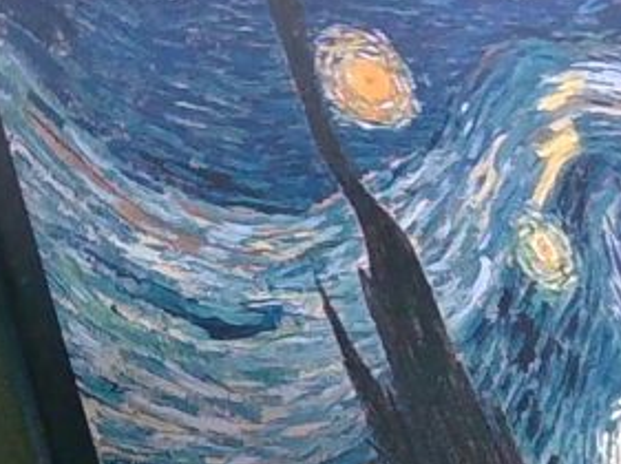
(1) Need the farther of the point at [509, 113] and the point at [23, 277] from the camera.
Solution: point at [509, 113]
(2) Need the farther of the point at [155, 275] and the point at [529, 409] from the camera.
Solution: point at [529, 409]
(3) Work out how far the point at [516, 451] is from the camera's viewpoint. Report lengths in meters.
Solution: 0.109
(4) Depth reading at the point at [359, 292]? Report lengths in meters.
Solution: 0.106
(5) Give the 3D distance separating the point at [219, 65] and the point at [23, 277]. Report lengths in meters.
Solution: 0.040
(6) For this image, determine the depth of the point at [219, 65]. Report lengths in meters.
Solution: 0.108
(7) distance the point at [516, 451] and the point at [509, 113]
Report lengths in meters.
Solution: 0.053
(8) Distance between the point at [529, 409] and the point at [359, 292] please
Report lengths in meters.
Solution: 0.028
